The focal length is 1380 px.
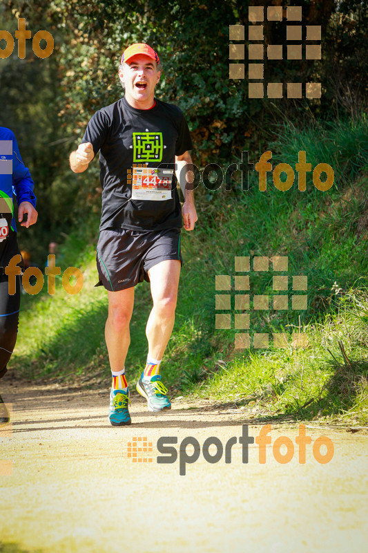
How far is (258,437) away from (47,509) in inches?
101

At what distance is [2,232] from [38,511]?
4.11m

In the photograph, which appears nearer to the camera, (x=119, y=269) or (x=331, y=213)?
(x=119, y=269)

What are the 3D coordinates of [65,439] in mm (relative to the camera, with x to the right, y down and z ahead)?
(-742, 1016, 8602)

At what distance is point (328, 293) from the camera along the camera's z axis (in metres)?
11.1

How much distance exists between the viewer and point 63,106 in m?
26.8

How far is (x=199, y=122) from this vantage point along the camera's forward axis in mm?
16578

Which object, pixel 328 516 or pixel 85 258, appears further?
pixel 85 258

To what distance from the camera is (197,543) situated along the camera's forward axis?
4844 mm

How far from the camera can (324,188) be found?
14.0m

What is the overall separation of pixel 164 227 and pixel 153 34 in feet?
26.8

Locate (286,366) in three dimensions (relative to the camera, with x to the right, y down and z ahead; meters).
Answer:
(0.76, 0.67, 10.24)

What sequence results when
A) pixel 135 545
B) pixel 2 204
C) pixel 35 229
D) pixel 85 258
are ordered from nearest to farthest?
1. pixel 135 545
2. pixel 2 204
3. pixel 85 258
4. pixel 35 229

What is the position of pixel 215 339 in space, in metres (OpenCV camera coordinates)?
(0.29, 0.58, 12.77)

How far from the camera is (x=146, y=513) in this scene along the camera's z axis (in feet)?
17.9

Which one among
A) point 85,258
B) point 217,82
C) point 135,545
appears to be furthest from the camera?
point 85,258

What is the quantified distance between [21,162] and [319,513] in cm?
546

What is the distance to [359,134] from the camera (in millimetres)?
13883

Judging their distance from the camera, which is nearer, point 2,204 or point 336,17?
point 2,204

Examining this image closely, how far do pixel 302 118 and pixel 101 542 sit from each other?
11544mm

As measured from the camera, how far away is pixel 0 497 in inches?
237

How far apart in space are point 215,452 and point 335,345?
2.67m

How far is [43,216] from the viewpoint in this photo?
121 feet
